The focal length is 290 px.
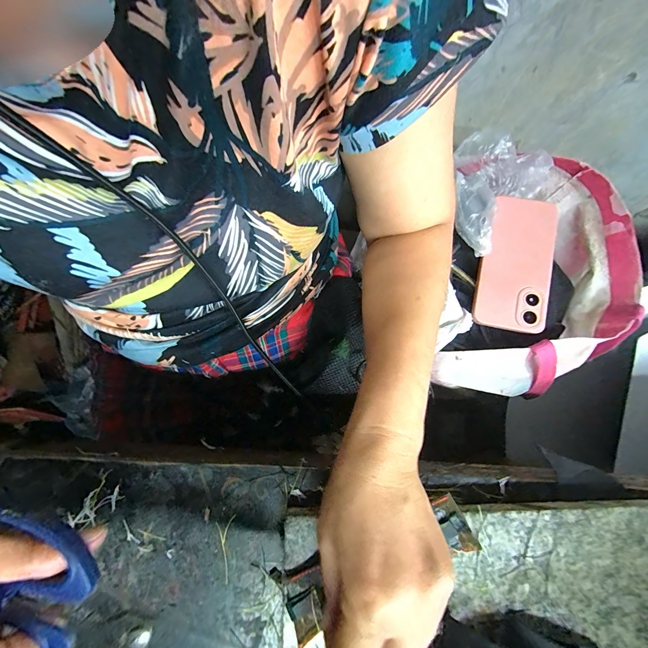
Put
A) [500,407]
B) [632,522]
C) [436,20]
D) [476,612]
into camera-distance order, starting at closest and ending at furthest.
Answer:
1. [436,20]
2. [476,612]
3. [632,522]
4. [500,407]

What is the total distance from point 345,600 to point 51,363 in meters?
0.902

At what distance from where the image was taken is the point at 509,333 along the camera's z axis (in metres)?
0.343

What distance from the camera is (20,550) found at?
14.1 centimetres

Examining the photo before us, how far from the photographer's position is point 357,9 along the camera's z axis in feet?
0.423

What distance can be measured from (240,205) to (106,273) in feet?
0.364

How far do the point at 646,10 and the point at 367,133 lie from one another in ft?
1.382

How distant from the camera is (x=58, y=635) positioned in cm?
14.4

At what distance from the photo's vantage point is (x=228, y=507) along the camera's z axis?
0.224 meters

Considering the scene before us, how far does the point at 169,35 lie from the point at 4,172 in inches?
4.82

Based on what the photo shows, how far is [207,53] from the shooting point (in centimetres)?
13.4

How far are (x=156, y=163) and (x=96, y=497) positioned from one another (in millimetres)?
237

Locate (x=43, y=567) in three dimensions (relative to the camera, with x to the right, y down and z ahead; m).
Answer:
(-0.138, 0.120, 0.144)

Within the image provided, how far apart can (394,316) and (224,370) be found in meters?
0.222

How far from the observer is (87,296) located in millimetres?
228

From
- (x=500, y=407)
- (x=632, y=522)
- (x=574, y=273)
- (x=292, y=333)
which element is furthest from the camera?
(x=500, y=407)

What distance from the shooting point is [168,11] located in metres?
0.117

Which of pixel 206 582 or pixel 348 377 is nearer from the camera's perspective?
pixel 206 582

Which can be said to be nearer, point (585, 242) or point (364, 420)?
point (364, 420)

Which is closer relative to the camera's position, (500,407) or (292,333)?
(292,333)

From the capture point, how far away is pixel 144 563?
8.19 inches

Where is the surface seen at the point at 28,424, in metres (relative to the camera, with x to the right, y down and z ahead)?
(-0.736, 0.251, 0.729)

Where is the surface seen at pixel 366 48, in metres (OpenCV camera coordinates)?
(0.021, -0.133, 0.141)
